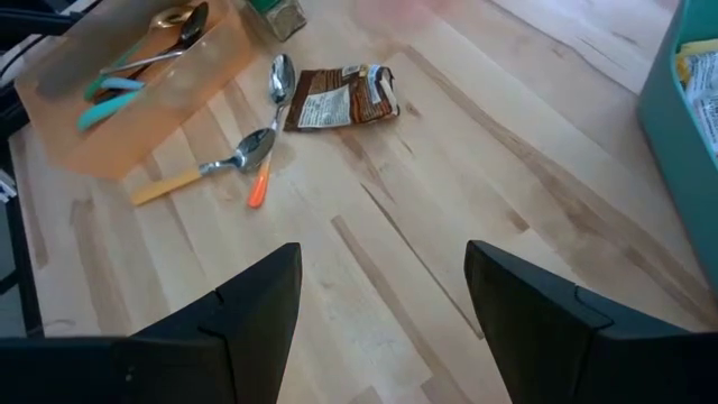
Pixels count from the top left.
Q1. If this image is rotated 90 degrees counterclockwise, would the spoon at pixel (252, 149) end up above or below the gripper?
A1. below

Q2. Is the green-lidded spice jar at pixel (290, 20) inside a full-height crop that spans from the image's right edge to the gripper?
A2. no

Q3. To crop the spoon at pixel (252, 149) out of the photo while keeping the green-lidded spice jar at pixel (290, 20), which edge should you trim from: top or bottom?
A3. bottom

